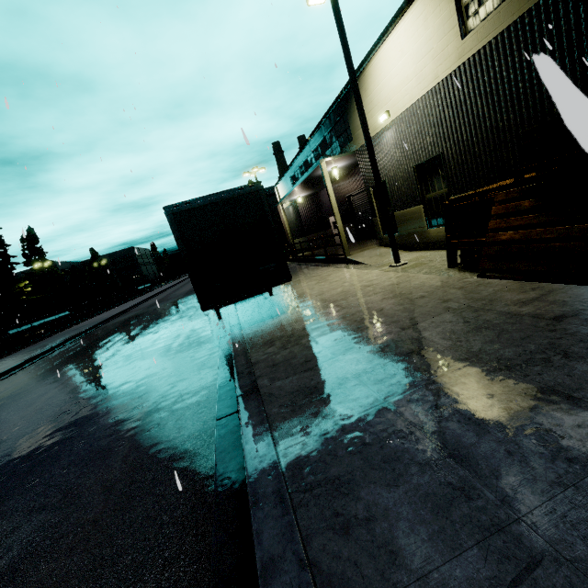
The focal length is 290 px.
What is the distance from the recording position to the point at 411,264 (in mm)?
10758

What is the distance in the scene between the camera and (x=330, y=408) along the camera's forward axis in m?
3.39

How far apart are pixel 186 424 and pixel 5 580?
2.21 metres

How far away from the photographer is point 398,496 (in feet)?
6.94

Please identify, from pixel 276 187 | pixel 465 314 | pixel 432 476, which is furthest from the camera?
pixel 276 187

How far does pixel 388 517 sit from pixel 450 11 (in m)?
11.7

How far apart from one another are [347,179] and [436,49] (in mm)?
11993

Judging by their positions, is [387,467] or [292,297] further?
[292,297]

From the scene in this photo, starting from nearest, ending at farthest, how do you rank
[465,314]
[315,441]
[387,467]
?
[387,467], [315,441], [465,314]

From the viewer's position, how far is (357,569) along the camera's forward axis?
5.76 feet

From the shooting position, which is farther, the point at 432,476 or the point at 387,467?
the point at 387,467

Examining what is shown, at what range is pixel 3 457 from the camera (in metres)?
5.50

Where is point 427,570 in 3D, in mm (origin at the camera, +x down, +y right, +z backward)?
(1549, 750, -1649)

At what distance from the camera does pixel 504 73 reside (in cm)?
735

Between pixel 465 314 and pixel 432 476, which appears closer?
pixel 432 476

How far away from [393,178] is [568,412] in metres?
12.2

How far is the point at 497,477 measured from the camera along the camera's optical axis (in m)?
2.03

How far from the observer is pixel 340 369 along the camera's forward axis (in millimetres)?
4199

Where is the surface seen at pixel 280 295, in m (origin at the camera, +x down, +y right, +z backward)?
(0.05, -0.52, -11.45)

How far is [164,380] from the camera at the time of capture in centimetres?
684

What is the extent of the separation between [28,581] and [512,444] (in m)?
4.40

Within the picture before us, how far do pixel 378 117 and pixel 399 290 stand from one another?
9.11m

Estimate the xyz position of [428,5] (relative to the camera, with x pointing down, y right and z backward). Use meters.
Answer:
(-8.47, 3.96, -8.64)
